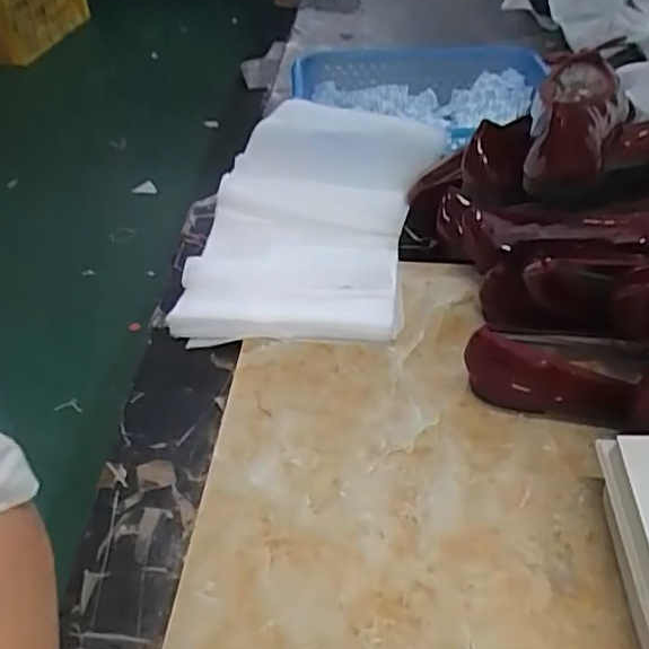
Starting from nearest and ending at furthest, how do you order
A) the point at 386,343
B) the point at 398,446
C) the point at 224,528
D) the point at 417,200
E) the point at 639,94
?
the point at 224,528
the point at 398,446
the point at 386,343
the point at 417,200
the point at 639,94

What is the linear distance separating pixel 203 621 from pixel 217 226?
0.44 metres

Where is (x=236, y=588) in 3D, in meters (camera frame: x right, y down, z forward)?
(-0.056, 0.169, 0.420)

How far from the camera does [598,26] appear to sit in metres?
0.95

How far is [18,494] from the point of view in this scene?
32.0cm

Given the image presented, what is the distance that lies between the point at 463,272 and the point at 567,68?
200 mm

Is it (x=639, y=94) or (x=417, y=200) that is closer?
(x=417, y=200)

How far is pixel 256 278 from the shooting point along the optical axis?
64.3 cm

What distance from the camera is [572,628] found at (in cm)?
39.8

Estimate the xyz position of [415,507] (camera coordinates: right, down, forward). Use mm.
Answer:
(63, 126, 459)

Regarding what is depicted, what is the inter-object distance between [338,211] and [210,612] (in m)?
0.43

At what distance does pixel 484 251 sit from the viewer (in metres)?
0.62

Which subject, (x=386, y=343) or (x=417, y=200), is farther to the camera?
(x=417, y=200)

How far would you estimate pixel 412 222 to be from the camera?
0.70 m

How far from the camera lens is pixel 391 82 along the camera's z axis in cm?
92.0

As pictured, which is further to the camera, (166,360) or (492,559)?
(166,360)

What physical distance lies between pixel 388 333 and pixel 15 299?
5.778 feet

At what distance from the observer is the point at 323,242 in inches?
27.16

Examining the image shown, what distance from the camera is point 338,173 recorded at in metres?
0.73

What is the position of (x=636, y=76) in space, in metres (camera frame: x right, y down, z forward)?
(0.354, -0.282, 0.763)

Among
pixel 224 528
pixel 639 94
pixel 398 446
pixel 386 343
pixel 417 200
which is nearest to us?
pixel 224 528

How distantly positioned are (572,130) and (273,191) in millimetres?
349

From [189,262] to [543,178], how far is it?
33.7cm
